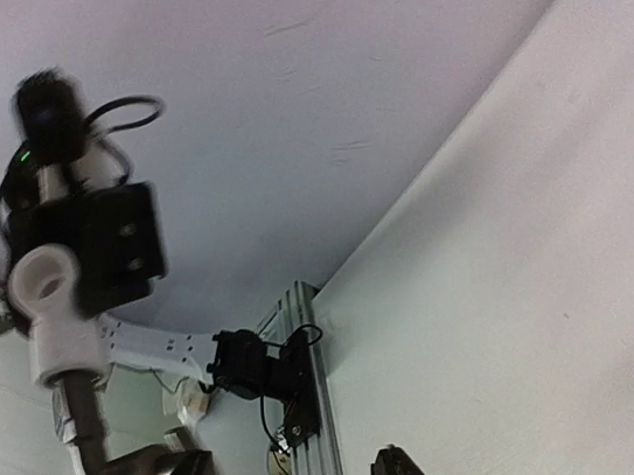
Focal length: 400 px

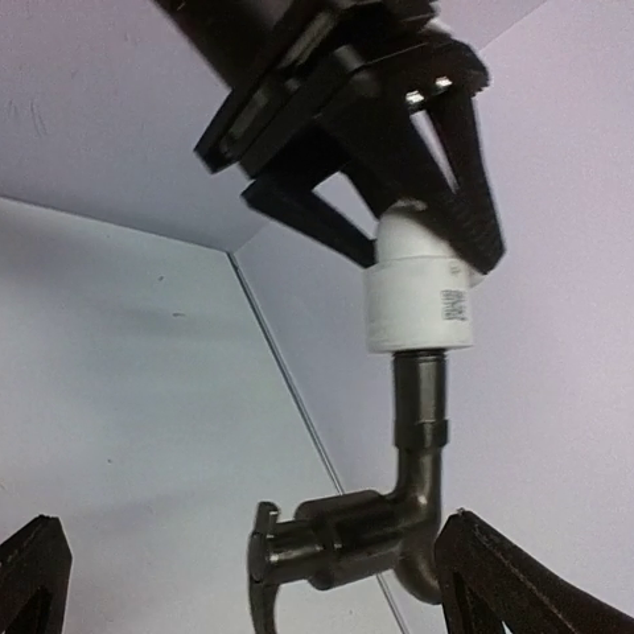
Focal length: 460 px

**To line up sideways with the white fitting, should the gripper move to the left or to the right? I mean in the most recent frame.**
right

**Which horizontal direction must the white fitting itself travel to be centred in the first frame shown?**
right

